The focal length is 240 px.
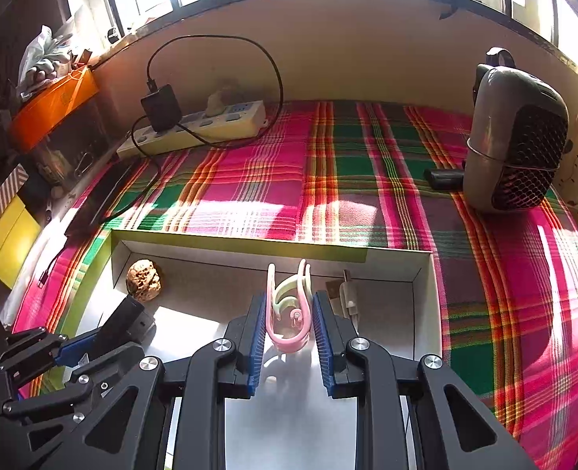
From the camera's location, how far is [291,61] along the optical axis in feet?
1.02

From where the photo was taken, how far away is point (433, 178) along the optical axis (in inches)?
7.80

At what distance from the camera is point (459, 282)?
0.14 metres

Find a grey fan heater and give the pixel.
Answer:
(514, 139)

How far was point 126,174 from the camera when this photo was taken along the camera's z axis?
0.945 ft

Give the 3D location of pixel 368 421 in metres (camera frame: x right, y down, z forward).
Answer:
(0.020, 0.047, 0.046)

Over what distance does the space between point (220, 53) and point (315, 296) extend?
0.40 metres

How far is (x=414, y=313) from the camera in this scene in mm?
130

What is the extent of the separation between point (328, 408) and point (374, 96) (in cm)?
41.0

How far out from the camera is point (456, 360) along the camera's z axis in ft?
0.35

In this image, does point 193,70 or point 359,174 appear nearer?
point 359,174

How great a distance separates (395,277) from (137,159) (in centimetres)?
37.7

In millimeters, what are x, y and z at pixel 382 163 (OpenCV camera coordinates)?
(97, -74, 230)

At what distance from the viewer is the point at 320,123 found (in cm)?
29.8

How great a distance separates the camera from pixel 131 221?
229 millimetres

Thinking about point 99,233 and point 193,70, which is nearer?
point 99,233

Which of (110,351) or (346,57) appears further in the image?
(346,57)

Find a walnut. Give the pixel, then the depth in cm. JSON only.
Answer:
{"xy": [143, 279], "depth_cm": 14.7}

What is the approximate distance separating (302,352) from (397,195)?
151 mm

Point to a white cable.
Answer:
(348, 296)
